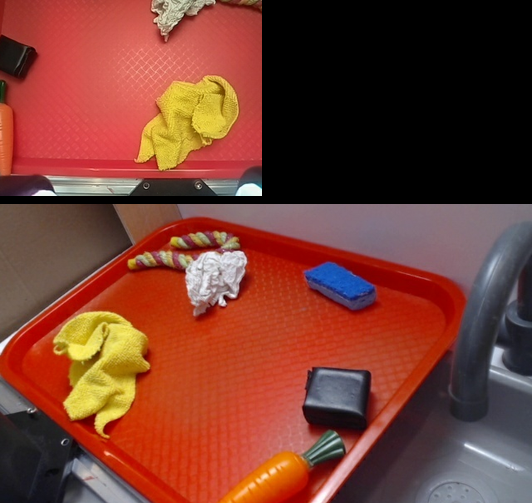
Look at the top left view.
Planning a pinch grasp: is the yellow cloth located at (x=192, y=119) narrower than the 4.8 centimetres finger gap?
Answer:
No
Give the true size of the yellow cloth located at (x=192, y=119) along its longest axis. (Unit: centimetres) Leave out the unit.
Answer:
12.1
